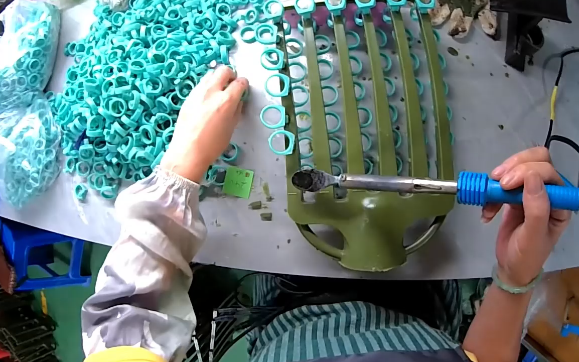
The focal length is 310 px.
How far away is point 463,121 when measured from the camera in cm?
38.6

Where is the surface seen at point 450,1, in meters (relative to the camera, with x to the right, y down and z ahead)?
(0.269, -0.282, 0.387)

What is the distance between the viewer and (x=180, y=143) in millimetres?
340

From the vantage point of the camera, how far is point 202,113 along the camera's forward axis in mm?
339

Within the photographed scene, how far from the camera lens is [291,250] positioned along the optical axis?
1.362 ft

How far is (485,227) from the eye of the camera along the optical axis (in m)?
0.383

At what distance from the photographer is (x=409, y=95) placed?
33.5 cm

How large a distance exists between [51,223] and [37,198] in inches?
2.96

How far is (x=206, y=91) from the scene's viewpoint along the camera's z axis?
0.346 metres

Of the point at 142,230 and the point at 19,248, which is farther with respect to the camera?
the point at 19,248

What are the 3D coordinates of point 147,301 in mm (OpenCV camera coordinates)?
(-158, 139, 305)

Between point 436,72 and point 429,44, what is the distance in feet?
0.115

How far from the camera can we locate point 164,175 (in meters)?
0.323

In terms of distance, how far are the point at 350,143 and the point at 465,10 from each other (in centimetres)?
31.7

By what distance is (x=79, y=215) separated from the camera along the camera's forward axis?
0.476m

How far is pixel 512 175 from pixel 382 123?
17.7cm

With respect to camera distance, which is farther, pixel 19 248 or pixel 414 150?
pixel 19 248

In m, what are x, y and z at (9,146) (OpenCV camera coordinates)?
(-0.536, -0.063, 0.411)

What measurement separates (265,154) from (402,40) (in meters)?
0.239

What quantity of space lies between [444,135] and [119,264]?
399 mm
